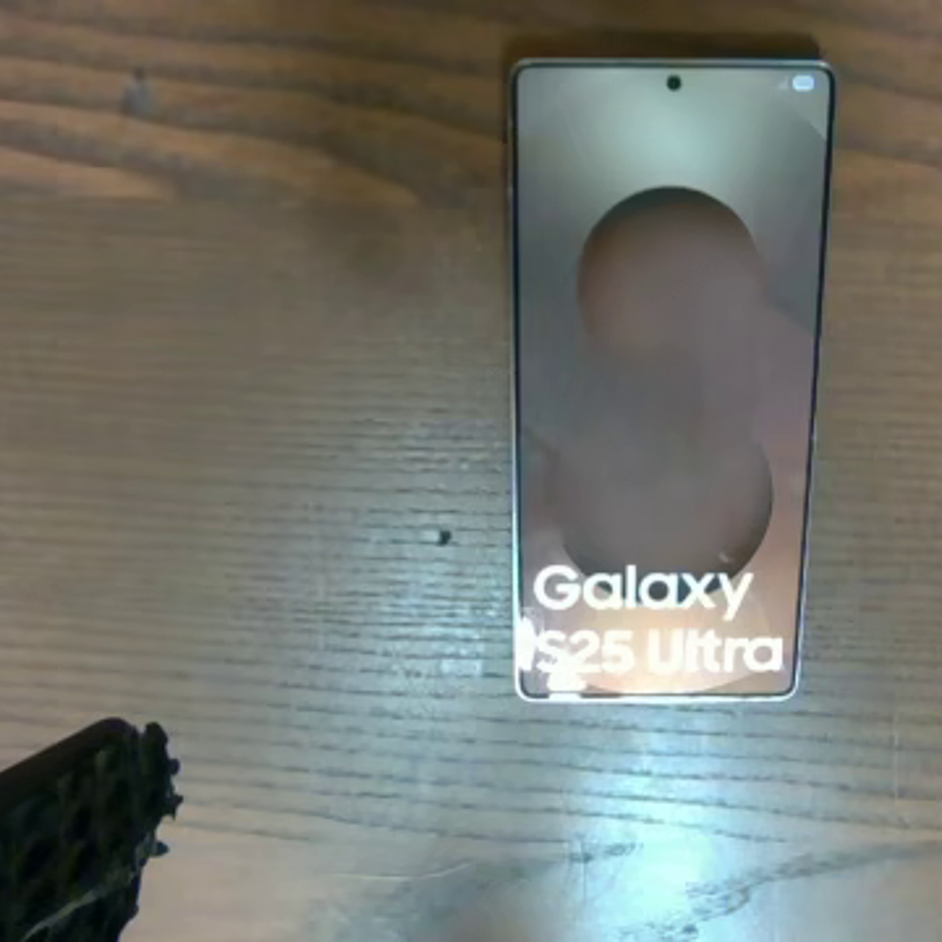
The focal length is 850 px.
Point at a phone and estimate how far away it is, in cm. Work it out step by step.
Location: (673, 147)
Edge pixels: (672, 61), (672, 697)
Apparent span = 697 - 61 = 636 px
True span ≈ 16.0 cm
Depth = focal length * true span / apparent span = 850 * 16.0 / 636 = 21.4 cm
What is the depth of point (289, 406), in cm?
22.0
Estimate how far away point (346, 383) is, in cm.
21.9
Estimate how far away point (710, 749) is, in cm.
24.6
